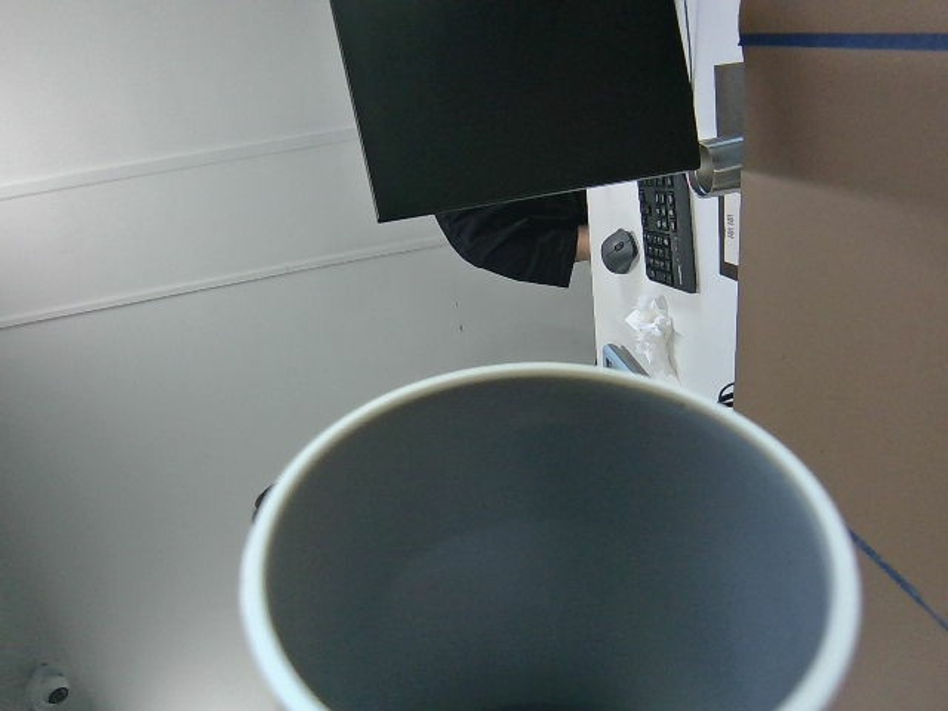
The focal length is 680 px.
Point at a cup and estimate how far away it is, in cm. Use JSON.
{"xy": [531, 536], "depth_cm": 14.6}
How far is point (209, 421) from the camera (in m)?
2.640
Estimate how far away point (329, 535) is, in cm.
11.4
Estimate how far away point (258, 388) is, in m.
2.636
